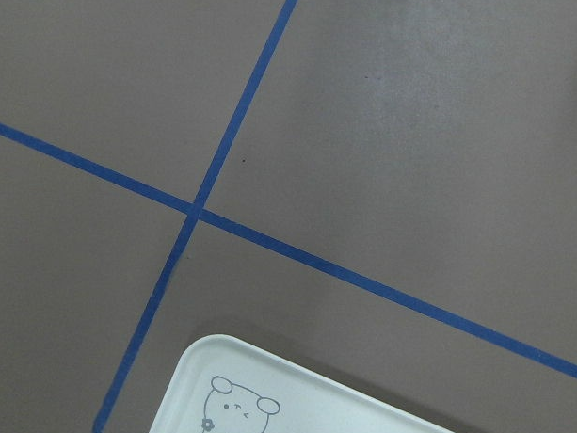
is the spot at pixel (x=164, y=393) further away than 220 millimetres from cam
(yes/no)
Yes

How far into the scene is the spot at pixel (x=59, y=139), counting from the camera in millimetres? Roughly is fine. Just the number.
385

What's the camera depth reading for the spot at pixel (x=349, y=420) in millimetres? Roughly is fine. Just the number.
353

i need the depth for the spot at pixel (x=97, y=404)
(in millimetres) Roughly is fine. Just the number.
363

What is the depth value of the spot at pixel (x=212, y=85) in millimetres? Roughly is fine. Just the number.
386

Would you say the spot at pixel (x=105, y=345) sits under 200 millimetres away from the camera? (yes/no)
No

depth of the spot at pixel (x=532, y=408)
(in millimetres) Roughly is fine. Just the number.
353

